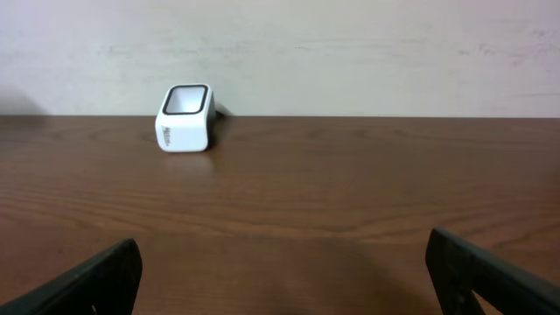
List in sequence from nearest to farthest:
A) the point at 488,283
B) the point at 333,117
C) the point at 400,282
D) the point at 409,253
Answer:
the point at 488,283
the point at 400,282
the point at 409,253
the point at 333,117

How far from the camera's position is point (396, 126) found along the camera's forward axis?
0.551 metres

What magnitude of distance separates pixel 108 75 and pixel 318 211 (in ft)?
1.812

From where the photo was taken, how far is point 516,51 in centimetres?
50.7

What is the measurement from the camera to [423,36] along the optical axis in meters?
0.510

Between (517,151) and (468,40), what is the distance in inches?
8.34

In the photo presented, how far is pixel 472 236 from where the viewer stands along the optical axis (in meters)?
0.310

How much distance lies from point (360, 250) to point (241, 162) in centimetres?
23.9

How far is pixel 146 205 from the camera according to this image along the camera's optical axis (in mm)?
381

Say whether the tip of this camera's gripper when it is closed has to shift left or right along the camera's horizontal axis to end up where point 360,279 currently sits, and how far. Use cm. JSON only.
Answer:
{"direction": "right", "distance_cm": 8.0}

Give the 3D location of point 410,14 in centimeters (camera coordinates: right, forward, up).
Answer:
(23.4, 49.5, 25.0)

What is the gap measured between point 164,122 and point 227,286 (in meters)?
0.304

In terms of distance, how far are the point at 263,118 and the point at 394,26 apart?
0.992ft

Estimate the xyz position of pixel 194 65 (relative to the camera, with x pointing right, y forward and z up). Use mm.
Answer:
(-171, 584, 188)

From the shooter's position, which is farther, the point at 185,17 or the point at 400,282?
the point at 185,17

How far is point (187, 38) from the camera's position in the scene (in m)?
0.557

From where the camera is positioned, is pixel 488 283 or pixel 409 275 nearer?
pixel 488 283

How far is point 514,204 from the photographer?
1.151 ft

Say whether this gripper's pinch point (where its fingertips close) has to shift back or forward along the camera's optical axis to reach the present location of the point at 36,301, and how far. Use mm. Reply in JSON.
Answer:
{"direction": "back", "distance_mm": 36}

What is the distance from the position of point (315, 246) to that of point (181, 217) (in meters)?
0.171

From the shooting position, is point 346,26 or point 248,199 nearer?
point 248,199

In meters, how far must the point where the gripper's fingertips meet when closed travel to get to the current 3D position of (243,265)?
0.215

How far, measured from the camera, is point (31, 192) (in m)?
0.417

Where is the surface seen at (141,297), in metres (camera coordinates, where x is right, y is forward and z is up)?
(-0.129, 0.266, -0.133)

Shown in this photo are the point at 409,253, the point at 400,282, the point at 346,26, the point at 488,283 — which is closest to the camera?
the point at 488,283

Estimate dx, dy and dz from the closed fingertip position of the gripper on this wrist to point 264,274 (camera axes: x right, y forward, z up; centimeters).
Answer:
(-1.2, 18.7, -8.2)

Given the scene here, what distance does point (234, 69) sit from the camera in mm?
579
